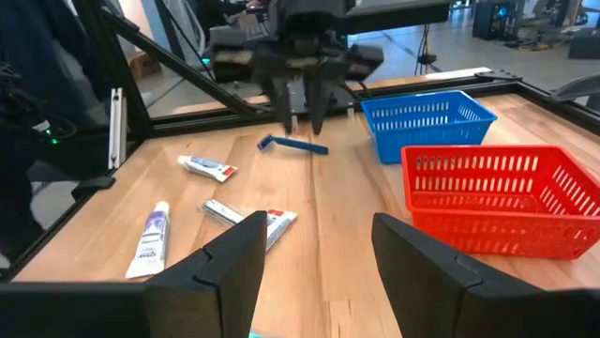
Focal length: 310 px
What left-right shift would put the TCP in line with the blue basket located at x=446, y=113? Right: 214 mm.
What left-right shift would put the TCP in line with the red basket located at x=502, y=200? Right: 209 mm.
find the forward offset of the red basket located at x=502, y=200 from the fingertips along the gripper's axis Approx. 196 mm.
Advance the TCP 460 mm along its approach direction: would it remain short of the blue basket located at x=446, y=113? True or false? False.
